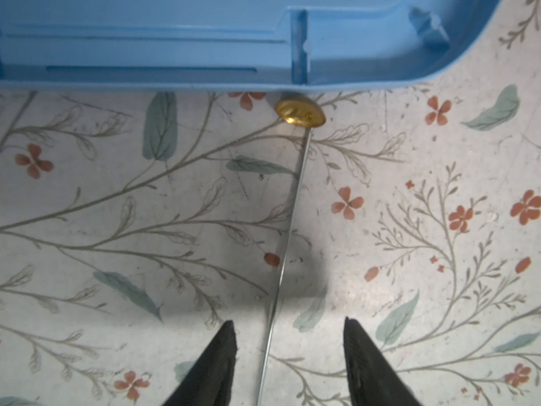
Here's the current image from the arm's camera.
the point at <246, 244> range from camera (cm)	10.5
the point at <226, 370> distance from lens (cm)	8.2
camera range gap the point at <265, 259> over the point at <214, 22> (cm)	2.3
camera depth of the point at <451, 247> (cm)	10.6
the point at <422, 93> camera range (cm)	9.3
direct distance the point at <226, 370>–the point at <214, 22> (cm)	11.5
